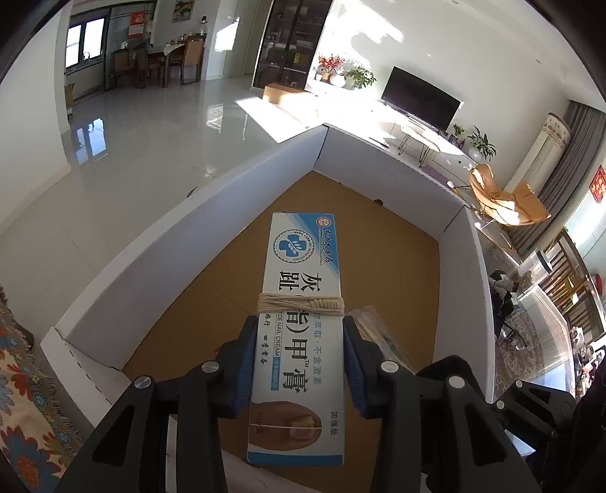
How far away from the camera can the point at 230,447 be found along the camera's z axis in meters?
0.143

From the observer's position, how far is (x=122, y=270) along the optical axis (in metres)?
0.126

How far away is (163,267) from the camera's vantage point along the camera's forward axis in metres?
0.168

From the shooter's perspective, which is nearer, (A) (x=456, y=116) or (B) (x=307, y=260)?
(B) (x=307, y=260)

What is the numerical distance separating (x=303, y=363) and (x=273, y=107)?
2942 millimetres

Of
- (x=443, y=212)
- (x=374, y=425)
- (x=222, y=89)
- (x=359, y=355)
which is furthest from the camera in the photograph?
(x=222, y=89)

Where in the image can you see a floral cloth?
(30, 410)

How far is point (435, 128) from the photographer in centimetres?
210.5

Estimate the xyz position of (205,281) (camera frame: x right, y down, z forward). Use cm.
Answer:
(-9.7, 1.9, 23.0)

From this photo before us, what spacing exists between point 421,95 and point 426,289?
288.3 centimetres

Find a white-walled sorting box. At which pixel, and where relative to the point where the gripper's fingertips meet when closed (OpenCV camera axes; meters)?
(212,228), offset (-0.081, -0.068, 0.082)

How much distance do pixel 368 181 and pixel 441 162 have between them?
8.538 ft

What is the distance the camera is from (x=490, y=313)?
18.1cm

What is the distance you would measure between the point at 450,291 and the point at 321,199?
0.809ft

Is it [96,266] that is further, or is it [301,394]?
[96,266]

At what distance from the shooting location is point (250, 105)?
2.241m

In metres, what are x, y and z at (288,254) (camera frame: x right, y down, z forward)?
(-0.005, -0.005, 0.134)

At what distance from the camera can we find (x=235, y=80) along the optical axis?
3.088m

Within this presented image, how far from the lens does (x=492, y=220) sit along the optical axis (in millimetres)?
1482
